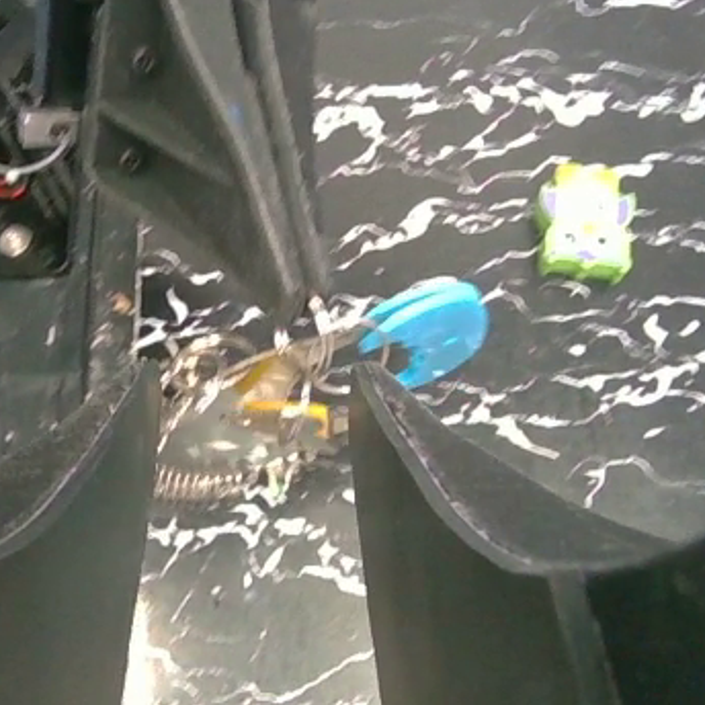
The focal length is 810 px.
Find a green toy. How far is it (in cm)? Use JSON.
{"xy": [585, 222], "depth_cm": 47.8}
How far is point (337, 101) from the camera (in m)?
0.55
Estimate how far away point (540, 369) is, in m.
0.46
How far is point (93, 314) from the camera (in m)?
0.49
